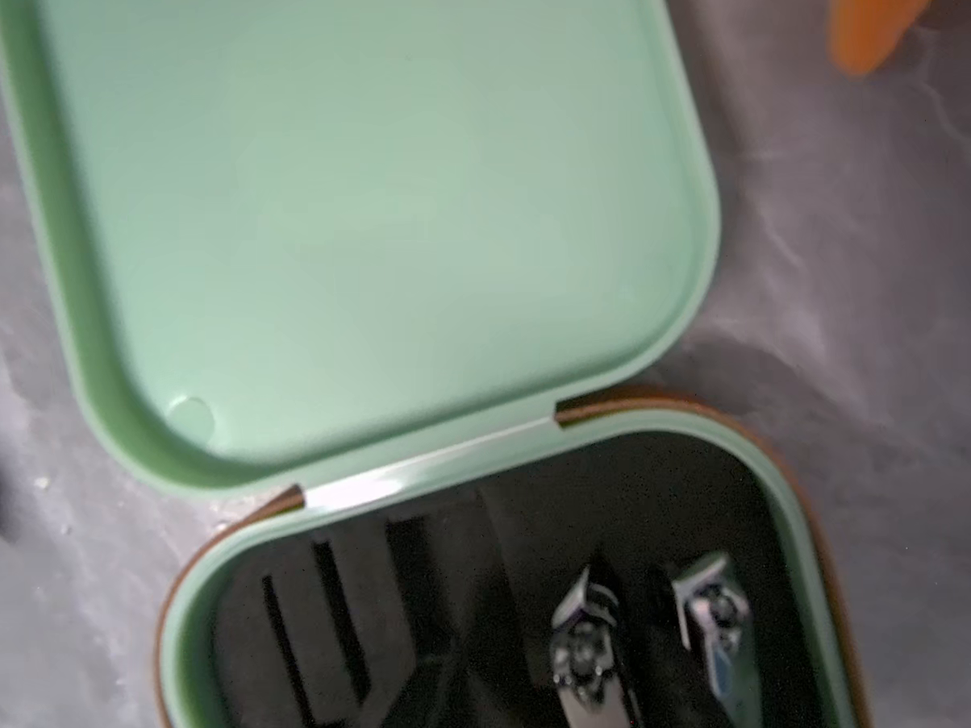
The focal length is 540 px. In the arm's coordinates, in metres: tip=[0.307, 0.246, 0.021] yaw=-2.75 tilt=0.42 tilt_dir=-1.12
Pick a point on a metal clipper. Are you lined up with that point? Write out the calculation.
Metal clipper: at (596, 684)
Going straight down, the gripper lands at: (529, 653)
Offset right in the image ≈ 0.011 m
Offset up in the image ≈ -0.001 m
Image right, in the arm's axes = (cos(yaw), sin(yaw)) = (cos(-2.75), sin(-2.75)) = (-0.924, -0.382)
Image up, in the arm's axes = (-sin(yaw), cos(yaw)) = (0.382, -0.924)
Move = offset right × image right + offset up × image up = 0.011 × (-0.924, -0.382) + (-0.001) × (0.382, -0.924) = (-0.011, -0.003) m
Target = tip + move = (0.307, 0.246) + (-0.011, -0.003) = (0.296, 0.243) m
Length of the move = √((-0.011)² + (-0.003)²) = 0.011 m
Lined up (within 0.02 m)? 0.011 < 0.02, so yes
